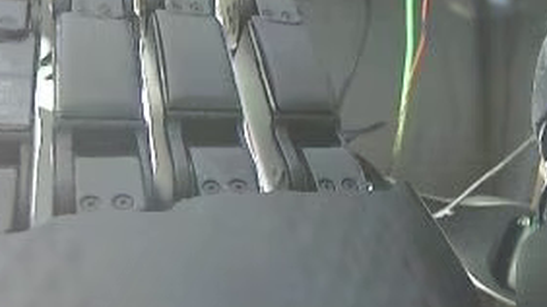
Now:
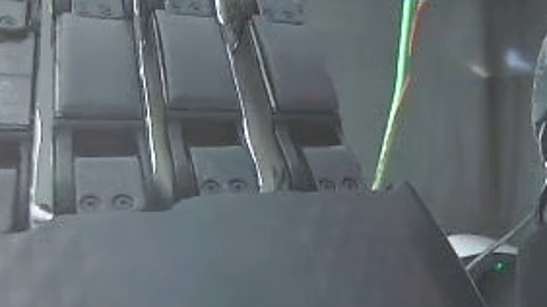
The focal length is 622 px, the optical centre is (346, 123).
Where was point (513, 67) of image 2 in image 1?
[503, 6]
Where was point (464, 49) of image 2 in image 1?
out of view
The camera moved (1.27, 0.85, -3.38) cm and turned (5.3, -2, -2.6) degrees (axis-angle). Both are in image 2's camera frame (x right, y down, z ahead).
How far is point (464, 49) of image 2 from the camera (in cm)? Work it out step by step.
Match in image 1: out of view, so can't triangulate
Estimated depth ≈ 85.8 cm
